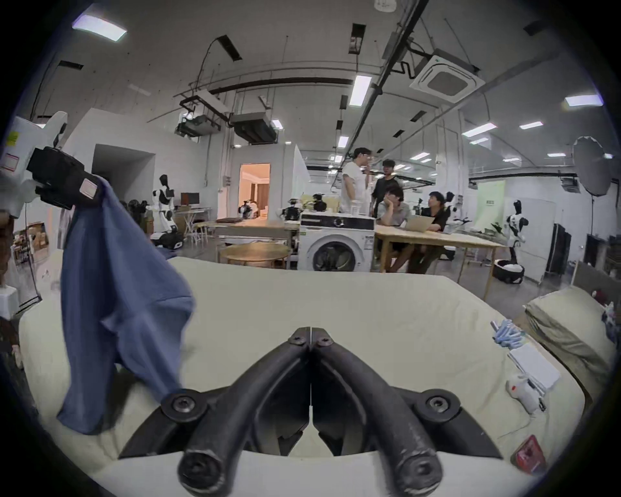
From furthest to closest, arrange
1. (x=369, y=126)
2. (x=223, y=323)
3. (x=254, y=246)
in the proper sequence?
(x=369, y=126) > (x=254, y=246) > (x=223, y=323)

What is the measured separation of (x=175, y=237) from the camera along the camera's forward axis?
9.932ft

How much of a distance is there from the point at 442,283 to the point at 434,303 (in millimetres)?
304

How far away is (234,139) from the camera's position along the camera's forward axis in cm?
565.2

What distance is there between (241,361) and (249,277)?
1.685 ft

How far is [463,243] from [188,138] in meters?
6.98

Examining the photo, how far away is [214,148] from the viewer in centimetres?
508.1

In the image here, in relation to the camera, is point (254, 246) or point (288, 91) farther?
point (288, 91)

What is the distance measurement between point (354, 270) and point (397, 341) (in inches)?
41.07

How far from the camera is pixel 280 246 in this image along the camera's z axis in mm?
2078

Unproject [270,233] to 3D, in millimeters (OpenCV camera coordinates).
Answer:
(-341, -126, 1546)

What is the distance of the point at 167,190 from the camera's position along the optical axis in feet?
9.32

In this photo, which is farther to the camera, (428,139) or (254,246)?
(428,139)

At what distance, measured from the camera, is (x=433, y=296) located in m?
0.68

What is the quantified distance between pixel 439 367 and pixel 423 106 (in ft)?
26.65

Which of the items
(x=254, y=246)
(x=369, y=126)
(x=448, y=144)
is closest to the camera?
(x=254, y=246)

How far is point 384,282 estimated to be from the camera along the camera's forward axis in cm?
84.7

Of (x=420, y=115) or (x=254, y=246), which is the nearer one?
(x=254, y=246)

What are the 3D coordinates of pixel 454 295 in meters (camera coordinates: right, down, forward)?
(0.679, 0.220, 0.677)

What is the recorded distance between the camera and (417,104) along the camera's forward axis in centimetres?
465.9

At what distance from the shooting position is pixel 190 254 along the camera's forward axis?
3.01 meters

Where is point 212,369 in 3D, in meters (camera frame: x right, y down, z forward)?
(-0.206, 0.255, 0.295)

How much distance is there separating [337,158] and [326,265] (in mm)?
8283
